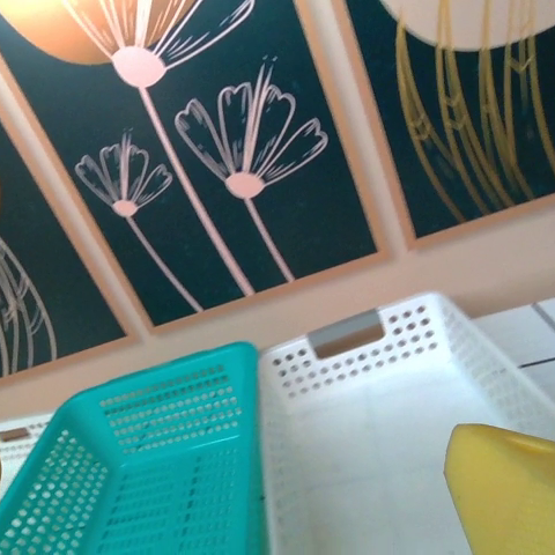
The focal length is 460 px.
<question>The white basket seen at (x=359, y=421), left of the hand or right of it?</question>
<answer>right</answer>
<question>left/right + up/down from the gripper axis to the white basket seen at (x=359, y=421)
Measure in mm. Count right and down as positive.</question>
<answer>[149, 265]</answer>
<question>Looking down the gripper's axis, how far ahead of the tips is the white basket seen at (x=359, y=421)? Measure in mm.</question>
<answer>288</answer>
